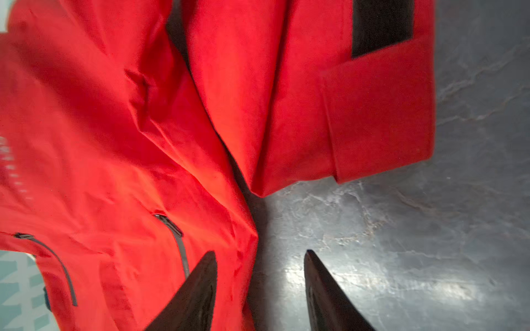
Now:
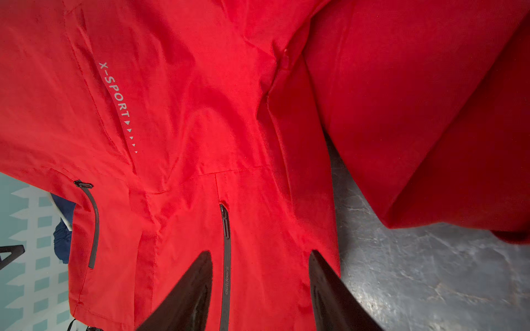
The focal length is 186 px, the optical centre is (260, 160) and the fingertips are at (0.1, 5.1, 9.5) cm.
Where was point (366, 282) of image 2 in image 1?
[280, 251]
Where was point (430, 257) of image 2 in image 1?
[314, 214]
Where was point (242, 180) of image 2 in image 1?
[163, 187]
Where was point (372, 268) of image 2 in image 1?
[281, 237]
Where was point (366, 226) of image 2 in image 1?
[269, 202]
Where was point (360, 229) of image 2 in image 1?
[266, 205]
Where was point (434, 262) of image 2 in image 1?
[317, 217]
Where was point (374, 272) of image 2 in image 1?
[282, 240]
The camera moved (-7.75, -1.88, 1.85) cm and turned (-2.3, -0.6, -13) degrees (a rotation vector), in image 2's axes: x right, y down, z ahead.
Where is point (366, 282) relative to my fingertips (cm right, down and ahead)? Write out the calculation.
Match in image 1: (280, 251)
Lens distortion: small
Corrected for the turn = (280, 251) rotated by (2.3, 0.6, 13) degrees = (262, 244)
Disparity in x = 262 - 366 = -104 px
Pixels from centre = 262 - 260 = 2 px
Depth = (focal length × move right - pixels from centre × move ahead) / disparity = (186 × (-7.75) - 2 × 1.85) / (-104) = (-1441.5 - 3.7) / (-104) = -1445.2 / (-104) = 13.9 cm
Right of the camera ≈ 8.0 cm
Down from the camera ≈ 8.6 cm
From the fingertips = (right, down, depth) - fingertips = (8.0, 8.6, 13.9) - (0.1, 5.1, 9.5) = (7.9, 3.5, 4.4) cm
Is that point where the fingertips would close? no
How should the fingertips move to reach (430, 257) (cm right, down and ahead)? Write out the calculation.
Match in image 1: (314, 214)
Lens distortion: small
Corrected for the turn = (314, 214) rotated by (2.3, 0.6, 13) degrees = (303, 217)
Disparity in x = 303 - 430 = -127 px
Pixels from centre = 303 - 260 = 43 px
Depth = (focal length × move right - pixels from centre × move ahead) / disparity = (186 × (-7.75) - 43 × 1.85) / (-127) = (-1441.5 - 79.55) / (-127) = -1521.05 / (-127) = 12.0 cm
Right of the camera ≈ 11.0 cm
Down from the camera ≈ 5.9 cm
From the fingertips = (right, down, depth) - fingertips = (11.0, 5.9, 12.0) - (0.1, 5.1, 9.5) = (10.9, 0.8, 2.5) cm
Is that point where the fingertips would close? no
